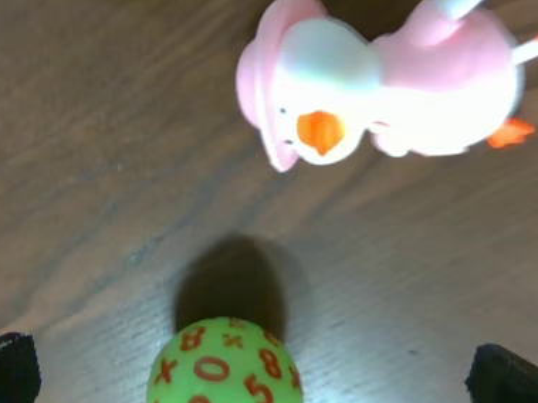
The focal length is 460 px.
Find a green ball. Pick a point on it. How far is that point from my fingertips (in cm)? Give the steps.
Where the fingertips would meet: pixel (248, 375), depth ≈ 9.5 cm
Green ball: pixel (223, 386), depth ≈ 17.1 cm
Forward = object depth - fingertip depth = 17.1 - 9.5 = 7.6 cm
Right of the fingertips ≈ -1.0 cm
Down from the fingertips ≈ 3.2 cm
Distance = √(forward² + right² + down²) = √(7.6² + (-1.0)² + 3.2²) = 8.3 cm
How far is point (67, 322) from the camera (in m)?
0.232
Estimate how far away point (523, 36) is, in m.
0.196
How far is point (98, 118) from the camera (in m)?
0.210
